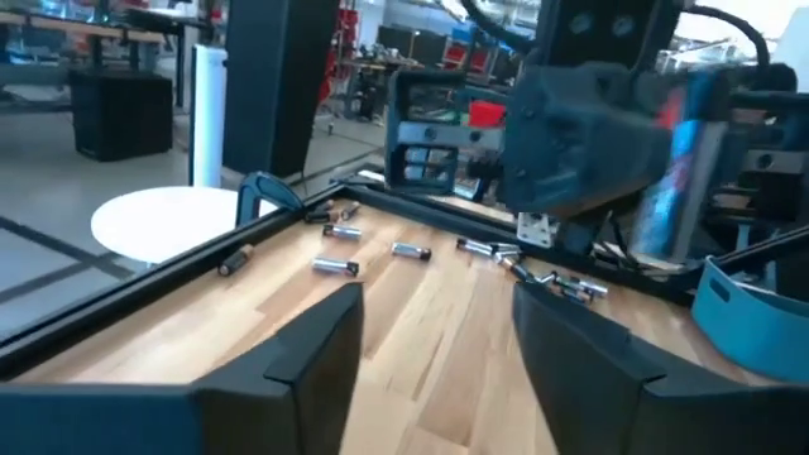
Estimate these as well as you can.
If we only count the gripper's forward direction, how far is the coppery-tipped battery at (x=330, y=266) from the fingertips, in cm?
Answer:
Roughly 30.6 cm
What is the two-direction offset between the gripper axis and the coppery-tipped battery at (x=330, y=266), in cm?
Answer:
Left by 9.4 cm, down by 13.1 cm
